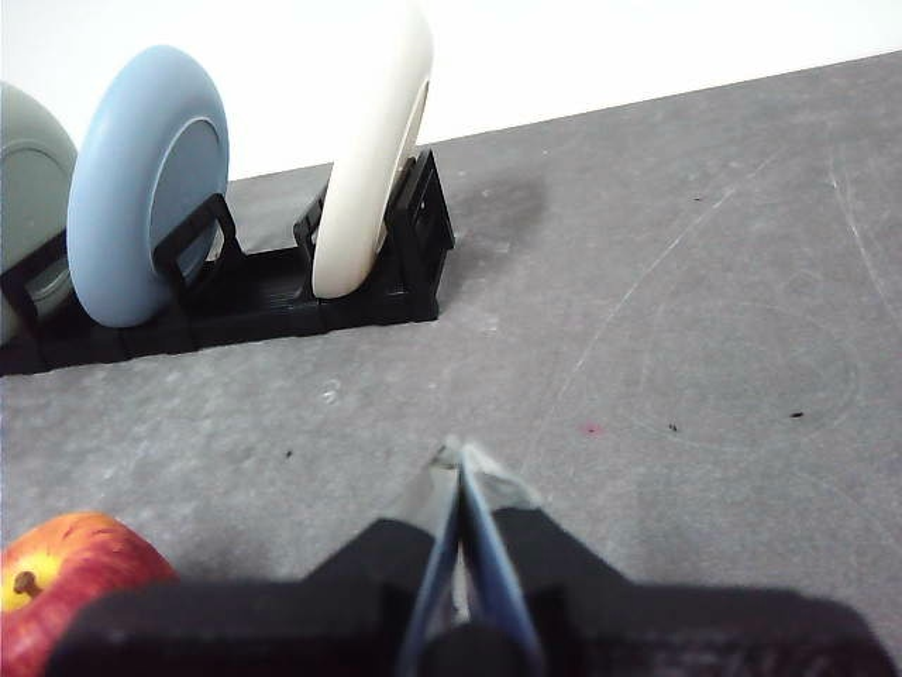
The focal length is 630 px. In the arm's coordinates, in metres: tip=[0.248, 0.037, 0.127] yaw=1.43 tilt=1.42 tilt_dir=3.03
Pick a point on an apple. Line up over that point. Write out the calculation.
Apple: pixel (82, 556)
Going straight down, the gripper lands: below the image
Offset right in the image ≈ -0.141 m
Offset up in the image ≈ 0.048 m
Image right, in the arm's axes = (cos(yaw), sin(yaw)) = (cos(1.43), sin(1.43)) = (0.140, 0.990)
Image up, in the arm's axes = (-sin(yaw), cos(yaw)) = (-0.990, 0.140)
Move = offset right × image right + offset up × image up = -0.141 × (0.140, 0.990) + 0.048 × (-0.990, 0.140) = (-0.067, -0.133) m
Goal = tip + move = (0.248, 0.037) + (-0.067, -0.133) = (0.181, -0.096) m
Length of the move = √((-0.067)² + (-0.133)²) = 0.149 m
Lined up already (within 0.02 m)? 0.149 ≥ 0.02, so no
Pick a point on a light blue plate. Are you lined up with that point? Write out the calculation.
Light blue plate: pixel (151, 161)
Going straight down, the gripper lands: below the image
Offset right in the image ≈ -0.187 m
Offset up in the image ≈ 0.286 m
Image right, in the arm's axes = (cos(yaw), sin(yaw)) = (cos(1.43), sin(1.43)) = (0.140, 0.990)
Image up, in the arm's axes = (-sin(yaw), cos(yaw)) = (-0.990, 0.140)
Move = offset right × image right + offset up × image up = -0.187 × (0.140, 0.990) + 0.286 × (-0.990, 0.140) = (-0.309, -0.145) m
Goal = tip + move = (0.248, 0.037) + (-0.309, -0.145) = (-0.061, -0.108) m
Length of the move = √((-0.309)² + (-0.145)²) = 0.341 m
Lined up (within 0.02 m)? 0.341 ≥ 0.02, so no
